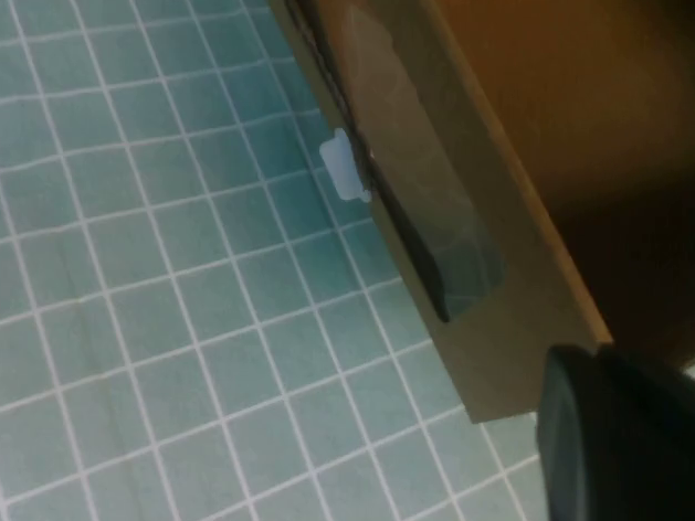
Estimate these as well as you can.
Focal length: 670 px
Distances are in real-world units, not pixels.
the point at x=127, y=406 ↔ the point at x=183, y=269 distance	9.3cm.
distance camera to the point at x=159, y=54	48.9cm.
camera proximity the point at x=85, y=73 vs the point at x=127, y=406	The point at x=127, y=406.
